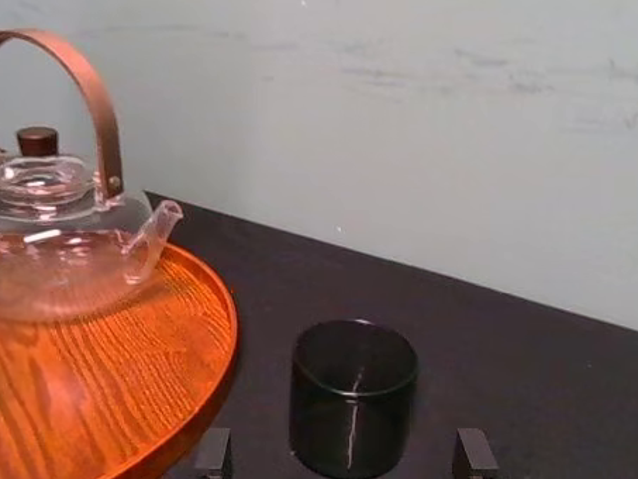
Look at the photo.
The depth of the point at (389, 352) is 0.312 m.
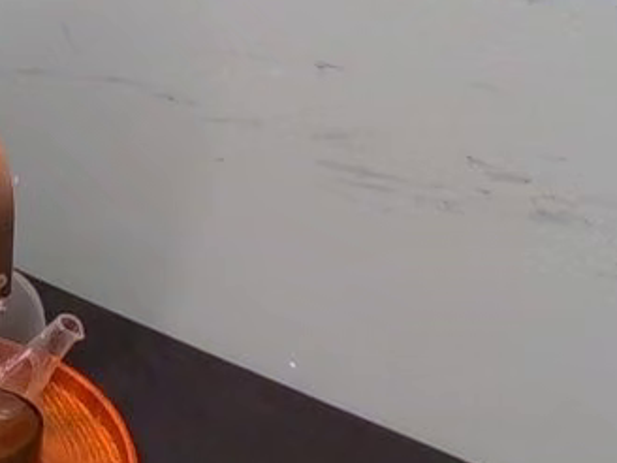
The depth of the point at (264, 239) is 0.535 m.
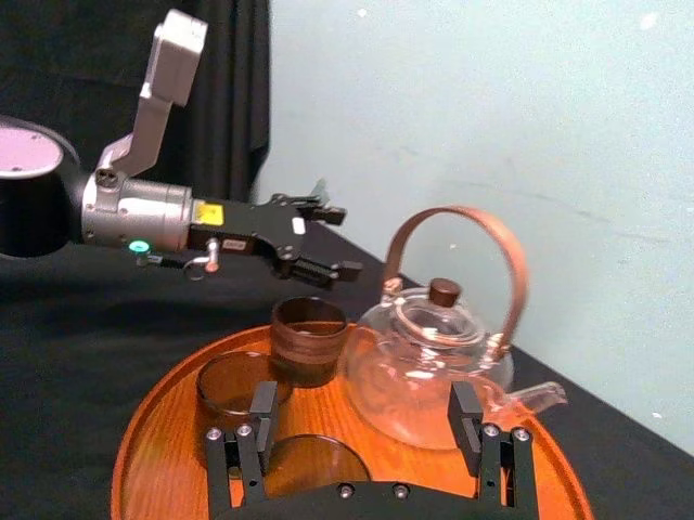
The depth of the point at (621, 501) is 0.330 m.
